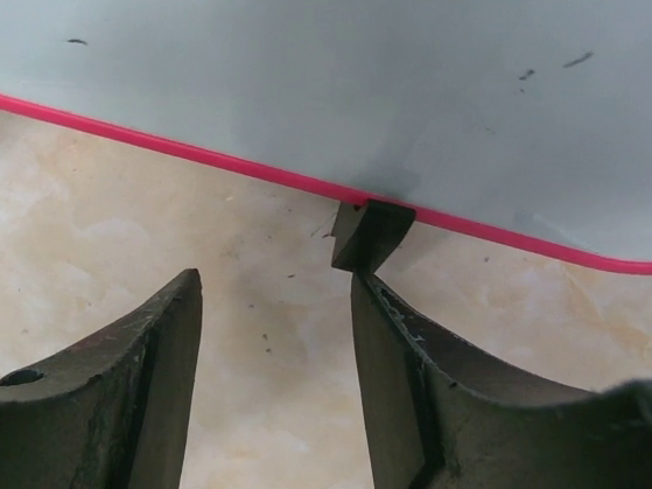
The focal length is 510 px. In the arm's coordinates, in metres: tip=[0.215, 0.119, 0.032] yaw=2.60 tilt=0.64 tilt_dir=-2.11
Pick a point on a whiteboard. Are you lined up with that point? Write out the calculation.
Whiteboard: pixel (518, 79)
Spot straight below the gripper: (278, 257)
Gap right in the image ≈ 0.045 m
Gap up in the image ≈ 0.057 m
Image right, in the arm's axes = (cos(yaw), sin(yaw)) = (cos(2.60), sin(2.60)) = (-0.857, 0.516)
Image up, in the arm's axes = (-sin(yaw), cos(yaw)) = (-0.516, -0.857)
Move = gap right · image right + gap up · image up = 0.045 · (-0.857, 0.516) + 0.057 · (-0.516, -0.857) = (-0.068, -0.026) m
Target = tip + move = (0.215, 0.119) + (-0.068, -0.026) = (0.147, 0.093) m
Length of the move = √((-0.068)² + (-0.026)²) = 0.073 m
Lined up (within 0.02 m)? 0.073 ≥ 0.02, so no
